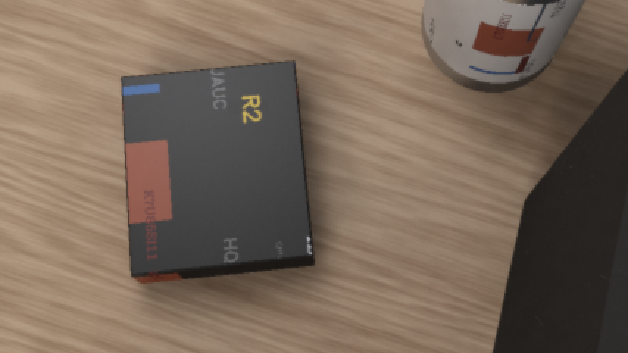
Say the depth of the box at pixel (215, 172). Answer in cm. 49 centimetres
From the camera, how far is the spot at pixel (419, 278), in cm? 50 centimetres
depth of the spot at pixel (146, 336)
Answer in cm. 50 centimetres
Please give distance of the spot at pixel (419, 278) from the box at pixel (215, 172). Answer in cm. 10 centimetres
depth from camera for the spot at pixel (156, 61)
Answer in cm. 53 centimetres
Seen from the camera, which is farther off, the spot at pixel (500, 18) or the spot at pixel (118, 258)? the spot at pixel (118, 258)
What's the depth of the spot at pixel (518, 12) in this frame, in cm? 42 centimetres
Tell me the distance from the viewpoint to the spot at pixel (568, 22). Answer in cm. 45 centimetres
